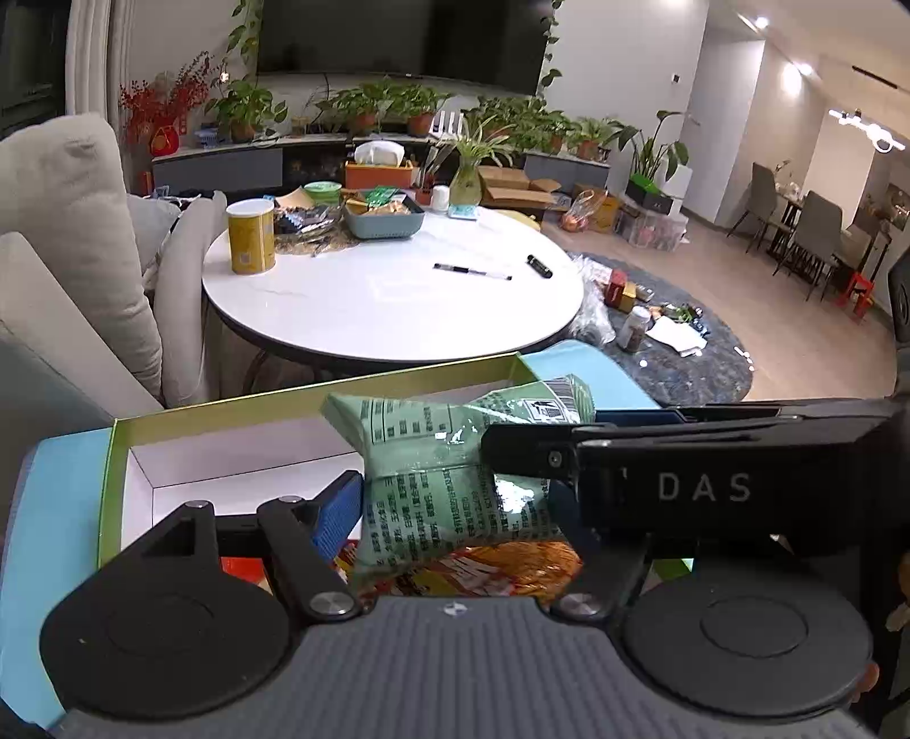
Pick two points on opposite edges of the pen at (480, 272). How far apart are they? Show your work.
Actual size ~ 14.4 cm
Endpoints: (434, 265), (511, 278)
Apparent size = sqrt((511 - 434)**2 + (278 - 265)**2) = 78 px
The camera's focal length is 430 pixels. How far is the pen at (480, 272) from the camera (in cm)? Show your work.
Depth = focal length * actual size / apparent size = 430 * 14.4 / 78 = 79.4 cm
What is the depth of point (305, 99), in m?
1.72
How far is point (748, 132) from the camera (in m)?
2.70
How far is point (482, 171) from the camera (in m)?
2.06
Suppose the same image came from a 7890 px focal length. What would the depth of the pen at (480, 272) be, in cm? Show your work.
Depth = focal length * actual size / apparent size = 7890 * 14.4 / 78 = 1456.6 cm
